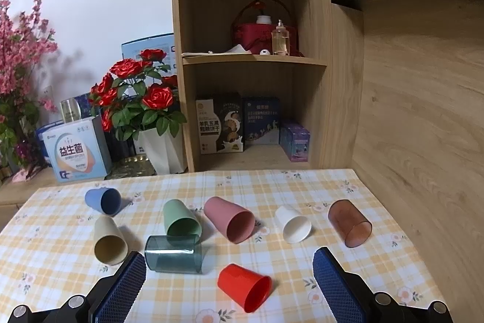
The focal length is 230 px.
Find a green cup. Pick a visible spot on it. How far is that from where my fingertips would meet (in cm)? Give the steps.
Where the fingertips would meet: pixel (229, 256), depth ≈ 12.9 cm
Green cup: pixel (180, 214), depth ≈ 43.2 cm
Forward = object depth − fingertip depth = 43.2 − 12.9 = 30.3 cm
Right of the fingertips ≈ -9.1 cm
Down from the fingertips ≈ 0.2 cm
Total distance = √(forward² + right² + down²) = √(30.3² + (-9.1)² + 0.2²) = 31.6 cm
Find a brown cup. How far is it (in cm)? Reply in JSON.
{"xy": [354, 229], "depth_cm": 39.5}
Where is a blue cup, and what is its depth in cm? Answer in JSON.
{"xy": [105, 199], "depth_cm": 53.6}
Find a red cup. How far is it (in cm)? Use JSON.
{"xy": [248, 289], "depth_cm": 29.8}
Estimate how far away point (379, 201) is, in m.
0.55
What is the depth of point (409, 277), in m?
0.33
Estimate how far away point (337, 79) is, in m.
0.56
